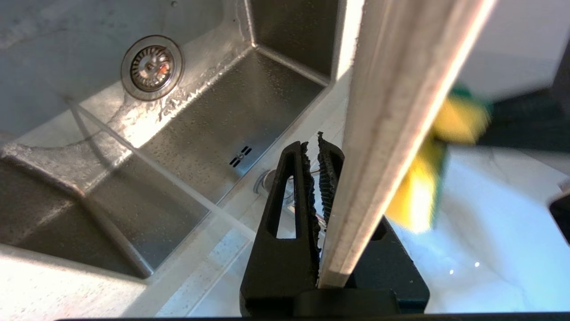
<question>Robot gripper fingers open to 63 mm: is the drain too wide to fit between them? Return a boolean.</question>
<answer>true</answer>
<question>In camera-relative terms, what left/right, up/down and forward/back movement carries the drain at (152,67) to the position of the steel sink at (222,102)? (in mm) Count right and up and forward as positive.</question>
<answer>[99, -40, 106]</answer>
